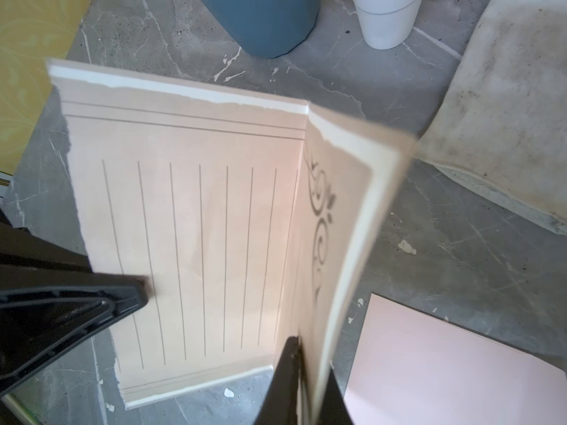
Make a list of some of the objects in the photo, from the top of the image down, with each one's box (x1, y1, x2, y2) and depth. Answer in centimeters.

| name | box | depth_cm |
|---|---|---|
| white cup | [354, 0, 421, 50] | 22.1 |
| blue cup | [203, 0, 320, 58] | 24.6 |

